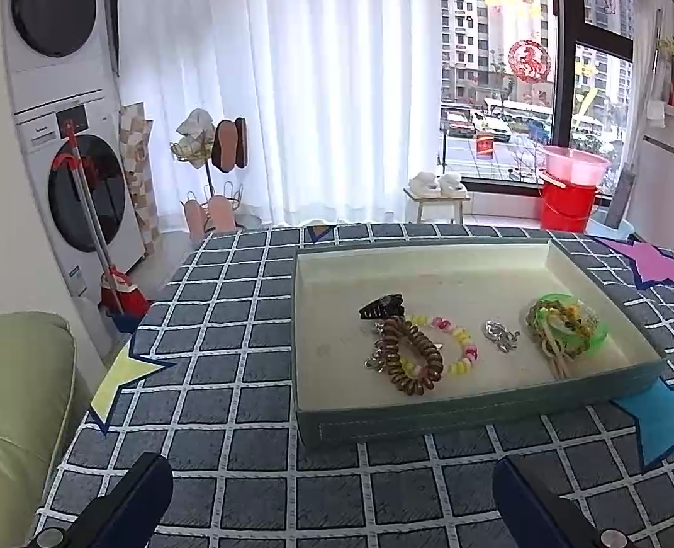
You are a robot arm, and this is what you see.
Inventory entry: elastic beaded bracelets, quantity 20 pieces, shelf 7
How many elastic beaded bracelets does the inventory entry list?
The entry lists 20 pieces.

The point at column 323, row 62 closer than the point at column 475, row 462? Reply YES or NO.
NO

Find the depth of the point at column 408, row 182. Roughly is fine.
Roughly 191cm

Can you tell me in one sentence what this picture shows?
A shallow open box holding bracelets and other small accessories sits on a dark checked cloth with colorful stars, in a bright room with a large window.

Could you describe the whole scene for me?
In the foreground, a shallow box with a few bracelets and trinkets rests on a dark cloth with a white grid and colorful stars, with the dark tips of a gripper at the bottom edge. Behind it are stacked laundry machines, white sheer curtains, a small stool with white shoes on it, and a red bucket with a pink basin on top. Through the window you can see parked cars and tall apartment buildings.

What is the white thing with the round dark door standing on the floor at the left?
A front-loading washing machine

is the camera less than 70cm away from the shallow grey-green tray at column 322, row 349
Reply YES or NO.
YES

